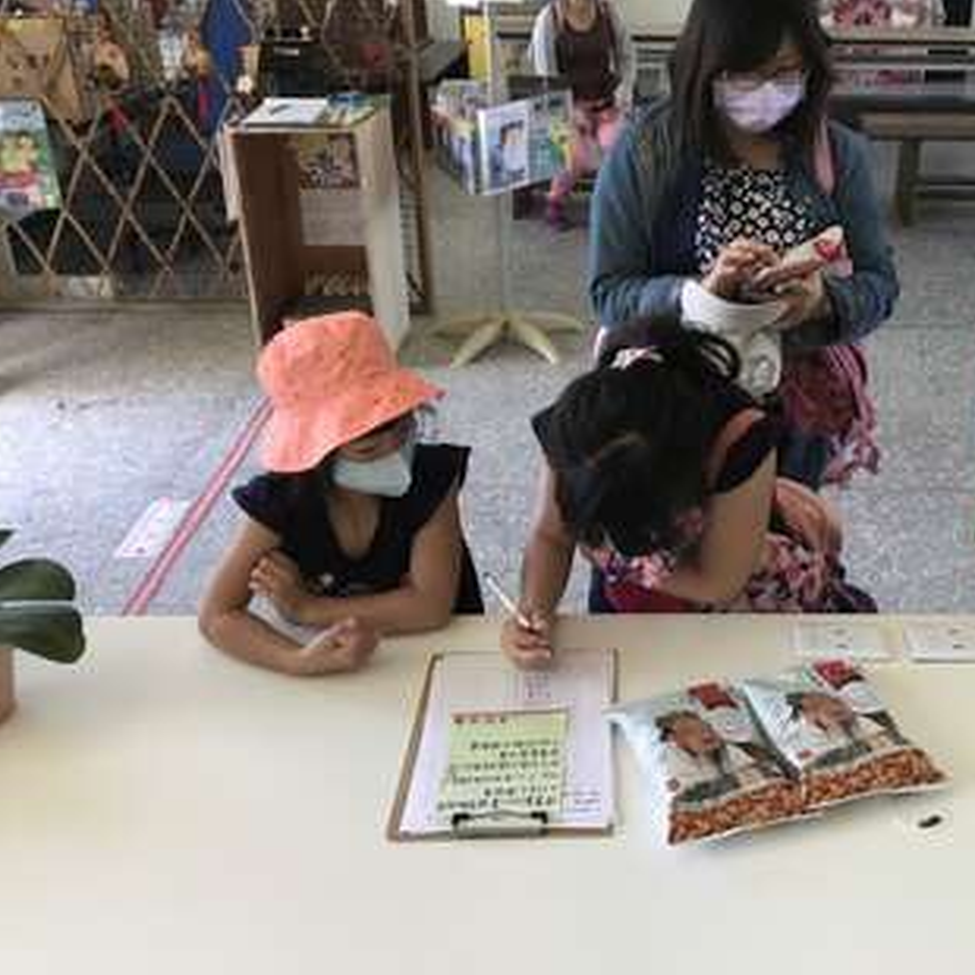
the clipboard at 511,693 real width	0.22 meters
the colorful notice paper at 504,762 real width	0.15 meters
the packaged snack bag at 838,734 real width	0.15 meters
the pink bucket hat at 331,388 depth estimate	2.24 meters
